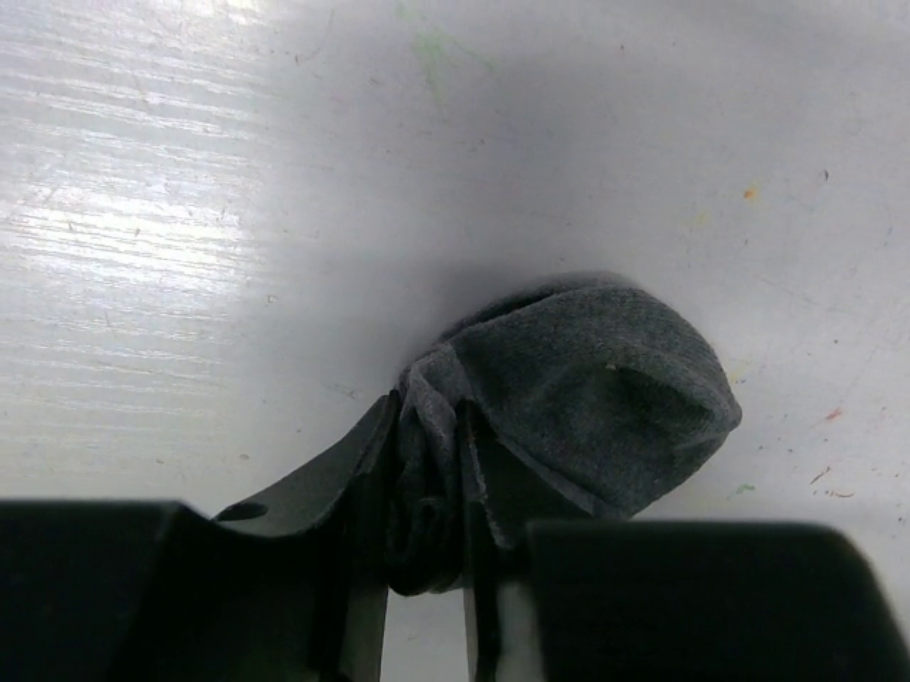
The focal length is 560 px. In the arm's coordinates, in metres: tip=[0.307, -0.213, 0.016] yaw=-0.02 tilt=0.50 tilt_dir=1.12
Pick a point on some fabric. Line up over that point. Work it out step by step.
Fabric: at (602, 390)
Where the gripper would land: (430, 410)
Offset right in the image ≈ 0.049 m
Offset up in the image ≈ 0.002 m
Image right, in the arm's axes = (cos(yaw), sin(yaw)) = (cos(-0.02), sin(-0.02)) = (1.000, -0.020)
Image up, in the arm's axes = (-sin(yaw), cos(yaw)) = (0.020, 1.000)
Move = offset right × image right + offset up × image up = 0.049 × (1.000, -0.020) + 0.002 × (0.020, 1.000) = (0.049, 0.001) m
New position = tip + move = (0.307, -0.213) + (0.049, 0.001) = (0.356, -0.212) m
Length of the move = √(0.049² + 0.001²) = 0.049 m
Lined up before moving (within 0.02 m)? 0.049 ≥ 0.02, so no
